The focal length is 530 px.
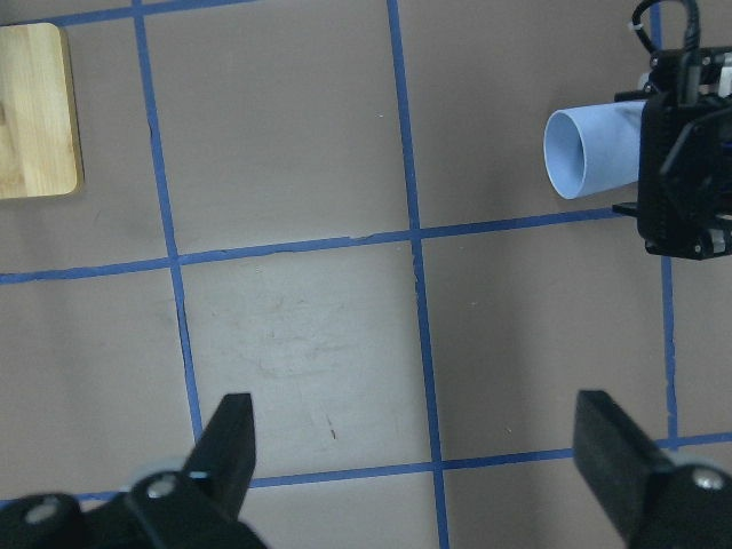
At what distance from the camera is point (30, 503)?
0.092m

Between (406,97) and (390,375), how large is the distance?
27.4 cm

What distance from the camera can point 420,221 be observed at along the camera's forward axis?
1.717ft

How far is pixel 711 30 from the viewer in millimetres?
519

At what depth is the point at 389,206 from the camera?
1.715 feet

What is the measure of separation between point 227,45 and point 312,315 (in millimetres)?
276

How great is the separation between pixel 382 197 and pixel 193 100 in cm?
20.8

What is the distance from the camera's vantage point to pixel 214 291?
0.529 metres

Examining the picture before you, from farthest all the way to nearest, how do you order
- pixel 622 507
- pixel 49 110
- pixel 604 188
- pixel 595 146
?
pixel 49 110 → pixel 604 188 → pixel 595 146 → pixel 622 507

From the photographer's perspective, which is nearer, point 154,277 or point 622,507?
point 622,507

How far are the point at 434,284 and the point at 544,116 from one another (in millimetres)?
197

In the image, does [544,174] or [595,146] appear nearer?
[595,146]

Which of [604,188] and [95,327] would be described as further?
[95,327]

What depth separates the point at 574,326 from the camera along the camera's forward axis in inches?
20.74

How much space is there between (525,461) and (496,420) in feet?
0.167

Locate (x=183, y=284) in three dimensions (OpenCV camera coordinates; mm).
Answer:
(-185, 8, 529)

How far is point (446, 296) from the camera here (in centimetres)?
52.7

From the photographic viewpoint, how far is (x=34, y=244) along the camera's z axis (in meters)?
0.527

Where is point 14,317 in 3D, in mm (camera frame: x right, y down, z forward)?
(-357, 41, 532)

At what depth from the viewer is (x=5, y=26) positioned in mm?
505

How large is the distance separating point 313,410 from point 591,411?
0.431 meters

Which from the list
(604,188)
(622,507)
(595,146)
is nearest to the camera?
(622,507)

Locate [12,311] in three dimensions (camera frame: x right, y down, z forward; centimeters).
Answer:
(-35.9, 3.5, 53.2)
